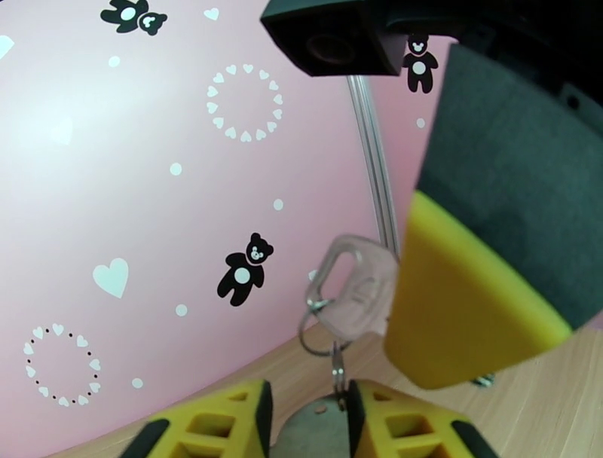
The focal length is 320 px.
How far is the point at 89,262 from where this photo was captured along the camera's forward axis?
1.421 feet

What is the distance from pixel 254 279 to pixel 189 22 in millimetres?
561

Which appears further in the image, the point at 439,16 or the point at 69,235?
the point at 69,235

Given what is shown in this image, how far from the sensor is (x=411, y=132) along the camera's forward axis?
2.282 feet

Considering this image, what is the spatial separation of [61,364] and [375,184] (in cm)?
83.5

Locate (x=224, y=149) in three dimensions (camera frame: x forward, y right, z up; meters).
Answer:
(0.578, -0.159, 0.166)

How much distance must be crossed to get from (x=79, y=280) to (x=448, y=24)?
571mm

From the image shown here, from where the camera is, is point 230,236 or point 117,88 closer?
point 117,88

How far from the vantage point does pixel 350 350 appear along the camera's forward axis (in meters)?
0.583

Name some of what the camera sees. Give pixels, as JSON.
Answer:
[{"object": "pinkish keyring", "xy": [362, 293]}]

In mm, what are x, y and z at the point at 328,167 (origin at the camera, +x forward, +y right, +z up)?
(731, 48, 160)

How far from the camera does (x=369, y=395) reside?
77 millimetres

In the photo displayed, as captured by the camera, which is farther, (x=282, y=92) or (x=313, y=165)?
(x=313, y=165)

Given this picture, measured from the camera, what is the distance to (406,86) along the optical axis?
656 mm

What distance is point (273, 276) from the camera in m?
0.657

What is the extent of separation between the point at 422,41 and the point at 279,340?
29.46 inches

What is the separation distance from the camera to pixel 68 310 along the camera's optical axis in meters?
0.407

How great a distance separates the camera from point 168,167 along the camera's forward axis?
0.513 metres
